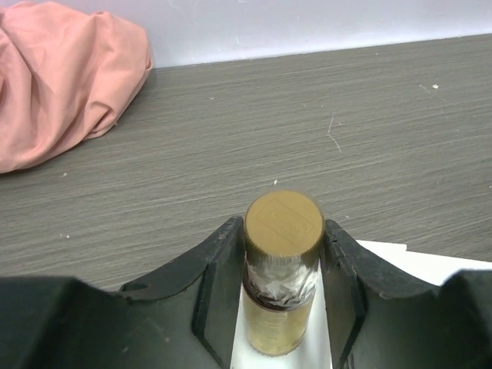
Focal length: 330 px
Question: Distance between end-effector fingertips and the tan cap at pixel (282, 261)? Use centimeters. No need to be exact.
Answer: 3 centimeters, roughly.

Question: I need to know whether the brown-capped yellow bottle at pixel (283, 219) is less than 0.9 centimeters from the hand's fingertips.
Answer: No.

